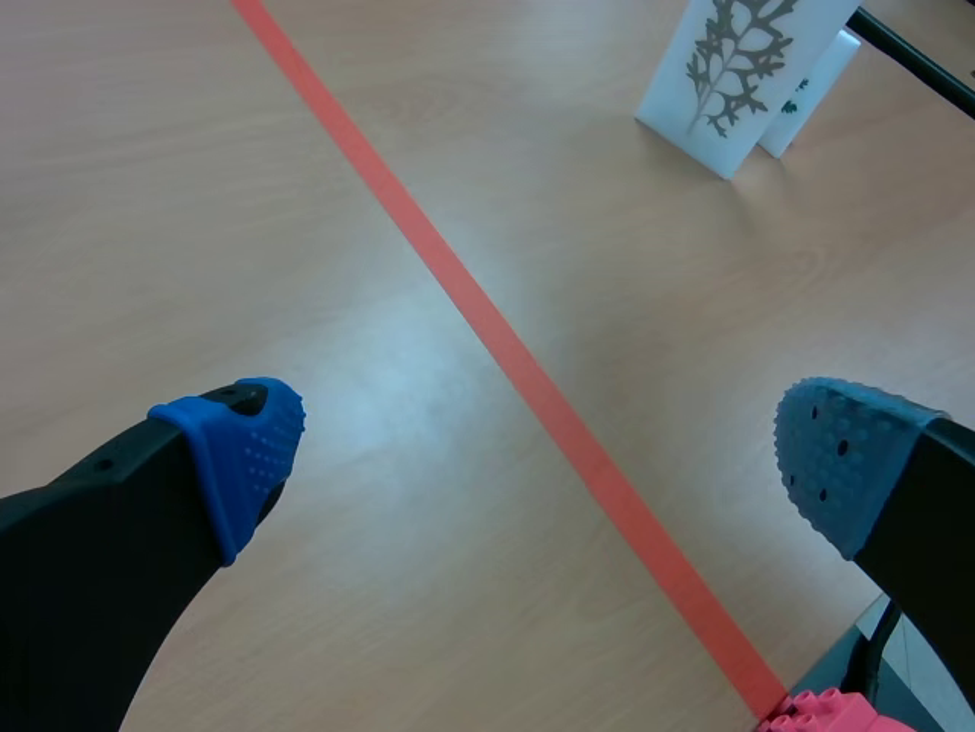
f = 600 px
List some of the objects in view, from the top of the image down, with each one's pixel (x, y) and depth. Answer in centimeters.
white card with plant print: [728, 67]; 39.9 cm
white card with plant print: [809, 93]; 43.9 cm
red tape strip: [742, 664]; 26.2 cm

